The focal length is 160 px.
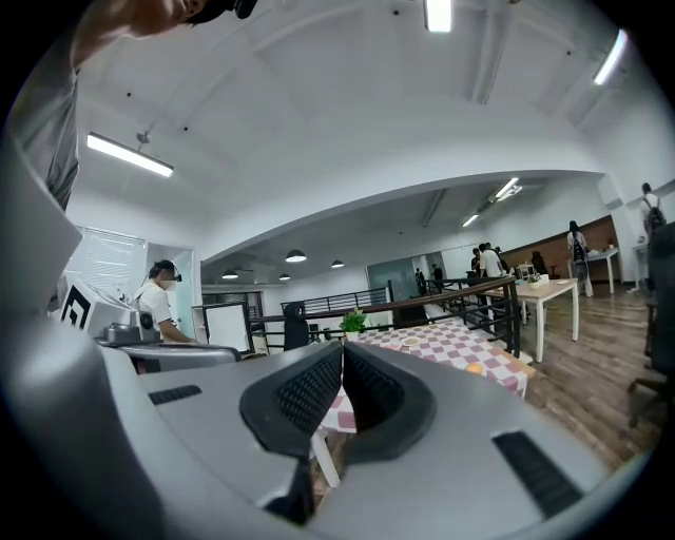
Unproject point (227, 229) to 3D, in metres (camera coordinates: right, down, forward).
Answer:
(-2.001, -0.657, 2.382)

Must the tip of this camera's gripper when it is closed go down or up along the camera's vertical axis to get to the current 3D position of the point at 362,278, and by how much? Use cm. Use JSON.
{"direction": "down", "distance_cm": 39.7}

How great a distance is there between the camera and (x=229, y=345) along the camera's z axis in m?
1.055

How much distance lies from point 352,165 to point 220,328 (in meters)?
2.170

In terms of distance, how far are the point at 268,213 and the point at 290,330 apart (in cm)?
164.5

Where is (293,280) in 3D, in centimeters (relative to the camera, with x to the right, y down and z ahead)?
(-218.8, 58.2, 697.9)

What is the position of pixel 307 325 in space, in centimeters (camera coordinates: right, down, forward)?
(-26.3, 44.0, 114.6)

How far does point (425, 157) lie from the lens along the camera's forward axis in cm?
146.3

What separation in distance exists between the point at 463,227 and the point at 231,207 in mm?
7162

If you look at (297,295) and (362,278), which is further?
(297,295)

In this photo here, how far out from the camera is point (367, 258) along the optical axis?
20.141 ft

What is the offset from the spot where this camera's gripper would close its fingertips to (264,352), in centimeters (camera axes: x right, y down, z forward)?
(-75.7, 78.7, 125.1)

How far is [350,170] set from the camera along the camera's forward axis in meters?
1.729

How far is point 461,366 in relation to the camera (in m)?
0.567

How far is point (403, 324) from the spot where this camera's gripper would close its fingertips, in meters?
1.609

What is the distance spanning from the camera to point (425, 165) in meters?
1.457

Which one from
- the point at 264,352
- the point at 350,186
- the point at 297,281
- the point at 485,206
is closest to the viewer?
the point at 264,352

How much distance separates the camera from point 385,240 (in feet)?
19.707

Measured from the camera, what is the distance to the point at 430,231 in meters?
5.506

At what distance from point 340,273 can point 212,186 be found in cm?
494.4

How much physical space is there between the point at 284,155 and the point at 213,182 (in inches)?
75.17

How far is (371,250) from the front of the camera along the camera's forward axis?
240.83 inches

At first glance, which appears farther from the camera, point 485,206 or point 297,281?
point 297,281

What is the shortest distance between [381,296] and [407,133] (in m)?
5.453

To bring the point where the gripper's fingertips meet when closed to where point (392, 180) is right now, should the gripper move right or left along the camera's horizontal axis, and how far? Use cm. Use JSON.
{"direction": "right", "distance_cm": 55.2}

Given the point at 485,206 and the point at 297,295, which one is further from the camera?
the point at 297,295

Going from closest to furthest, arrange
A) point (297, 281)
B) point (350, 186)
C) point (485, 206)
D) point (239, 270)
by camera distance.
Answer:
point (350, 186) → point (485, 206) → point (239, 270) → point (297, 281)
